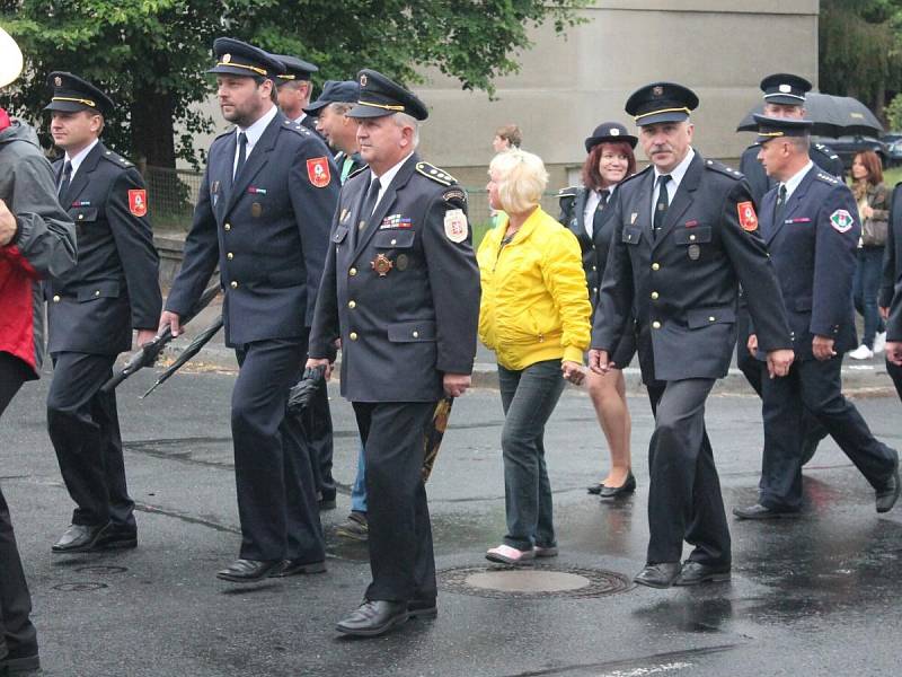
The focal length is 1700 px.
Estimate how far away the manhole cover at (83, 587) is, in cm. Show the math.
Edge pixels: (53, 586), (108, 586)
Real size ≈ 21.4 cm
Apparent size = 108 - 53 = 55 px
Depth = focal length * real size / apparent size = 1700 * 21.4 / 55 = 661.5 cm
